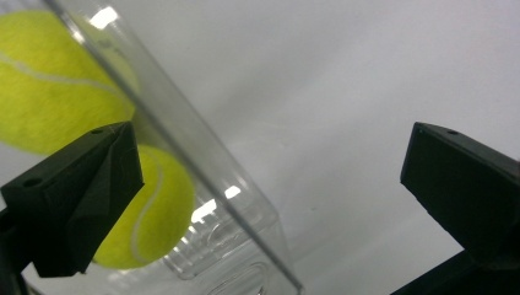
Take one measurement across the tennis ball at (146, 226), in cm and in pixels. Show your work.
True size ≈ 5.8 cm
Opposite edges: (131, 266), (174, 158)
Size in pixels = sqrt((174 - 131)^2 + (266 - 158)^2) = 116 px
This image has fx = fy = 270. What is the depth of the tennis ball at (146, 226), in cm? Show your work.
Distance = focal length * true size / size in pixels = 270 * 5.8 / 116 = 13.5 cm
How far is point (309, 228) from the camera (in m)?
0.204
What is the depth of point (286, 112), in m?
0.178
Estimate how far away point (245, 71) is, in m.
0.169
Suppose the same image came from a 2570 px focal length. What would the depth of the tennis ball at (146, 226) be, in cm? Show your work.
Distance = focal length * true size / size in pixels = 2570 * 5.8 / 116 = 128.5 cm
